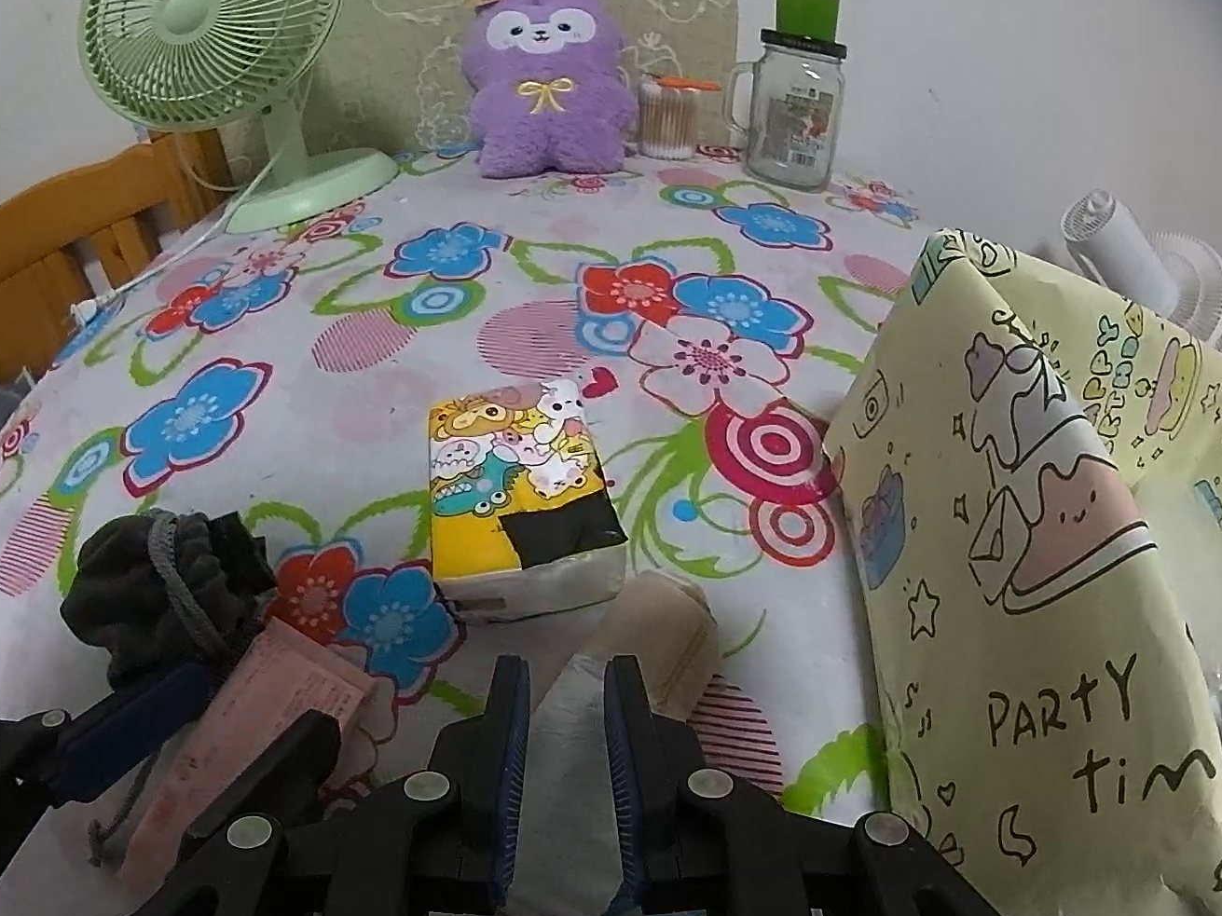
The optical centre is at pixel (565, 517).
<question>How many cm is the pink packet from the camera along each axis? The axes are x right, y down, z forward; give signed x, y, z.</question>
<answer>-7.8, 4.1, 14.5</answer>
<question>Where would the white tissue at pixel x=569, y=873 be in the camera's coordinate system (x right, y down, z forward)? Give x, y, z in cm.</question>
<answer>0.1, 7.4, 10.9</answer>
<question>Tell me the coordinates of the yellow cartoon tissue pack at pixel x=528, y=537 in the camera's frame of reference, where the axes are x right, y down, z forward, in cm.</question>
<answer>-0.9, 0.2, 15.1</answer>
